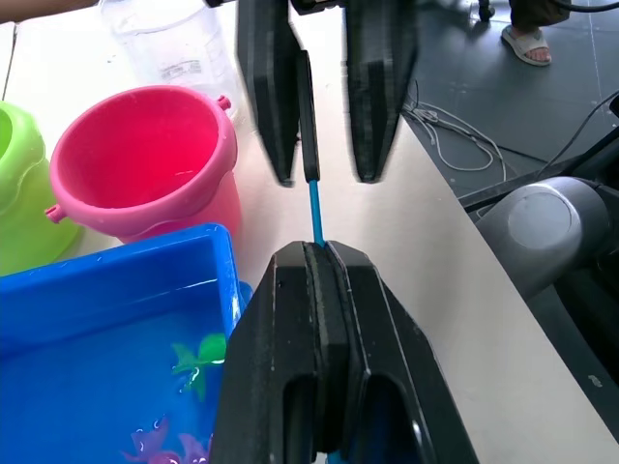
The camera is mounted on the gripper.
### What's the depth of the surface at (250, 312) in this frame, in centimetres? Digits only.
6.6

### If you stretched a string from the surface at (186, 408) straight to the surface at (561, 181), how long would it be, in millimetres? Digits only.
400

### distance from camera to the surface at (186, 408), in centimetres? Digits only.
21.4

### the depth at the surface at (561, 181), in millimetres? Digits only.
383

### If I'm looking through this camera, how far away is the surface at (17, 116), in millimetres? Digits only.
265

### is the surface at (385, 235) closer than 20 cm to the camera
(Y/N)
N

